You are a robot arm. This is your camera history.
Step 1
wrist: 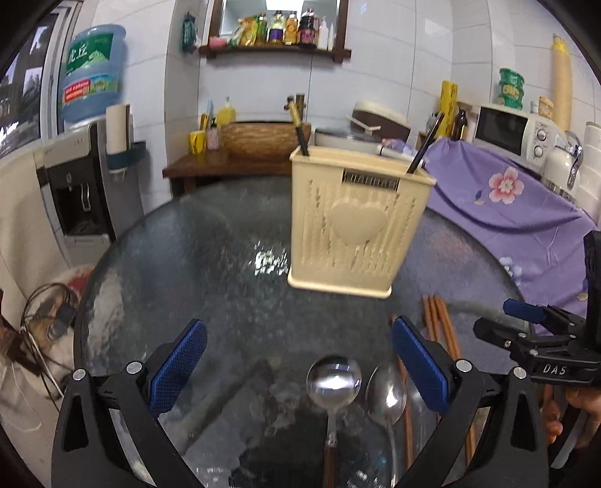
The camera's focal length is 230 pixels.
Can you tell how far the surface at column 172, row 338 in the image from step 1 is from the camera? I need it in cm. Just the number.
20.3
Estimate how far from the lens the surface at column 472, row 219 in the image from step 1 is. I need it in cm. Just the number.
65.3
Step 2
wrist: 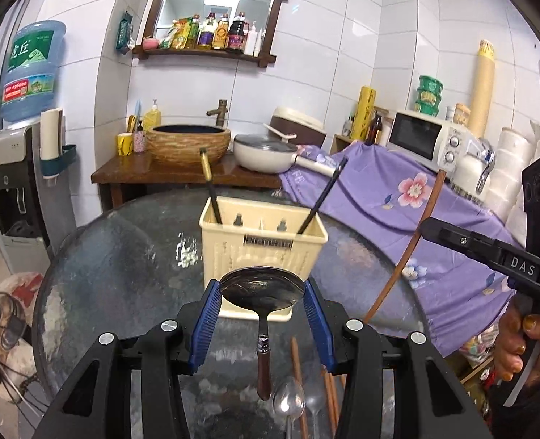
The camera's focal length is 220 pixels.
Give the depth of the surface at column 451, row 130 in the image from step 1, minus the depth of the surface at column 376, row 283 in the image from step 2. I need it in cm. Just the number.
49.1
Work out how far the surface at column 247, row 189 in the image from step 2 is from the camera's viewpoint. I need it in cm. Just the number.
90.4
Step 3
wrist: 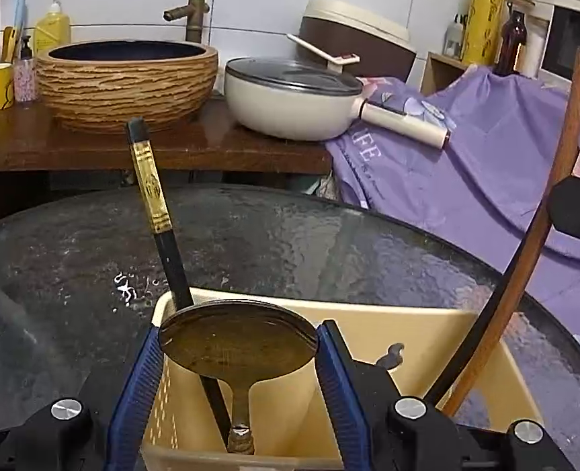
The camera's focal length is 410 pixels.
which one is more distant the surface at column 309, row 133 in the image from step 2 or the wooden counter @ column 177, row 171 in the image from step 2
surface at column 309, row 133 in the image from step 2
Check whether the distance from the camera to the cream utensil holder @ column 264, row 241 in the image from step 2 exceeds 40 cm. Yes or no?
No
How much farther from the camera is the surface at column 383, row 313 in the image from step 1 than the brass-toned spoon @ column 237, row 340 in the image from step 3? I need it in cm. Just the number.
13.7
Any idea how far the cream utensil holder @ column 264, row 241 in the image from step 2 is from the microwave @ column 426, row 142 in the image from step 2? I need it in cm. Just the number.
100.7
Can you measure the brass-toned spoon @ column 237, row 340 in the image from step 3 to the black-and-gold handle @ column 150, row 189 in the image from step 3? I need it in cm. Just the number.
6.0
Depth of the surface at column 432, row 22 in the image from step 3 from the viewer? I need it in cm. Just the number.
114.8
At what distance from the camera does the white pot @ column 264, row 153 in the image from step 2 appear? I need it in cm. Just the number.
85.0
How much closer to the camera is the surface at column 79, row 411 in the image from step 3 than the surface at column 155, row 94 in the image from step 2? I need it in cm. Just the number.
88.2
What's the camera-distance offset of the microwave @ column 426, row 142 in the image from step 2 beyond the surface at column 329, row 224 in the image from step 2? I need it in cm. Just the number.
16.6
